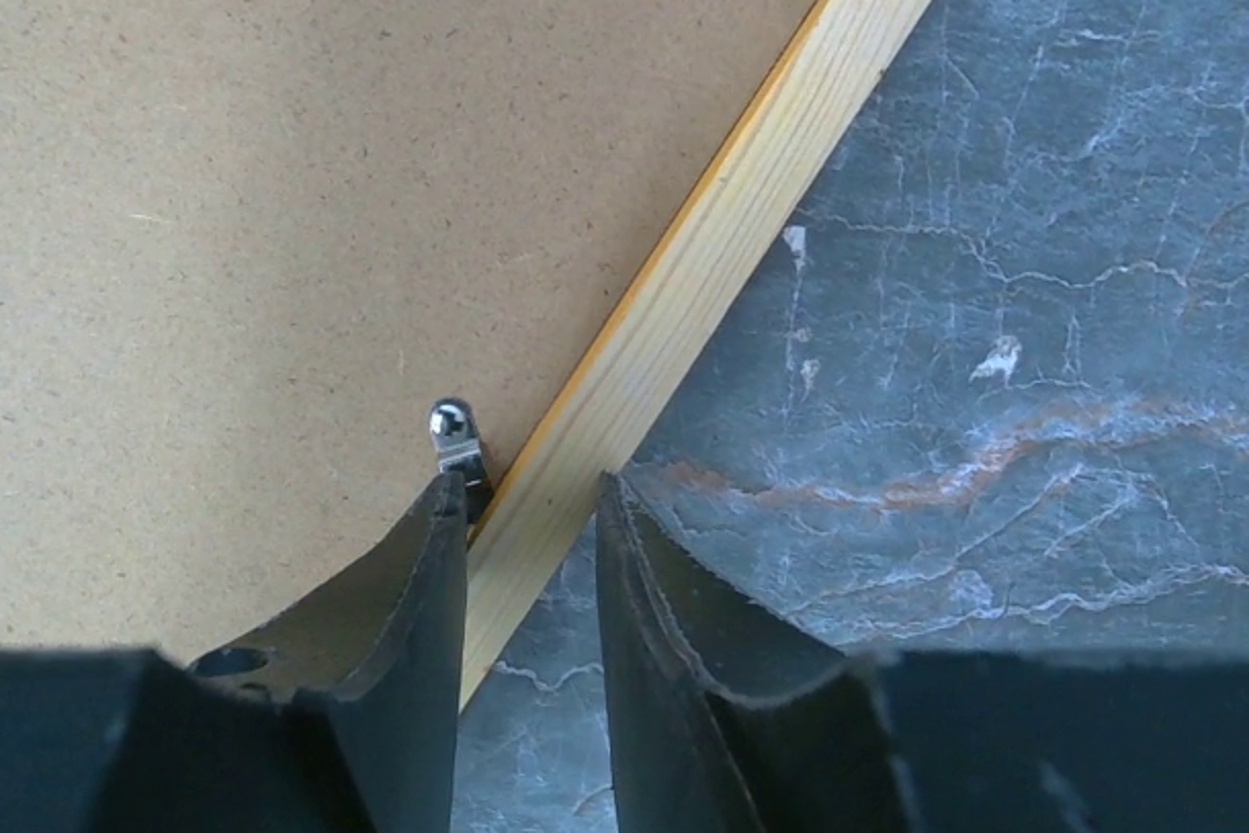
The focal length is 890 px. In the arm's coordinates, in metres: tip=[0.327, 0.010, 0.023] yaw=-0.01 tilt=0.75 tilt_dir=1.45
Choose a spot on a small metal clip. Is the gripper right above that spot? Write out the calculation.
Small metal clip: at (457, 439)
Where the gripper would land: (527, 476)
Error right in the picture ~ -0.012 m
Error up in the picture ~ 0.006 m
Picture right, in the arm's axes = (cos(yaw), sin(yaw)) = (cos(-0.01), sin(-0.01)) = (1.000, -0.010)
Picture up, in the arm's axes = (-sin(yaw), cos(yaw)) = (0.010, 1.000)
Move = error right * picture right + error up * picture up = -0.012 * (1.000, -0.010) + 0.006 * (0.010, 1.000) = (-0.012, 0.006) m
Goal = tip + move = (0.327, 0.010) + (-0.012, 0.006) = (0.315, 0.016) m
Distance to move = sqrt((-0.012)**2 + 0.006**2) = 0.013 m
Lined up (within 0.02 m)? 0.013 < 0.02, so yes
